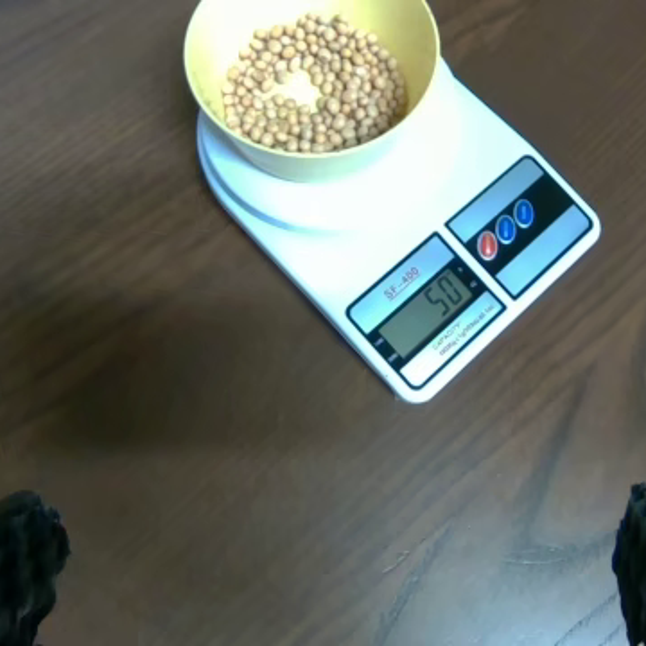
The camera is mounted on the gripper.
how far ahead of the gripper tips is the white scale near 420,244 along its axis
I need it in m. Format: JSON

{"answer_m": 0.225}

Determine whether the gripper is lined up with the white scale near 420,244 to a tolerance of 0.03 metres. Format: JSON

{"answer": false}

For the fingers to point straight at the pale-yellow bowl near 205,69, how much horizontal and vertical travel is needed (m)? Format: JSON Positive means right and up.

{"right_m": -0.066, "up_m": 0.059}

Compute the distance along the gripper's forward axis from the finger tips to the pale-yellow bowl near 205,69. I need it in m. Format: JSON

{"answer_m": 0.235}

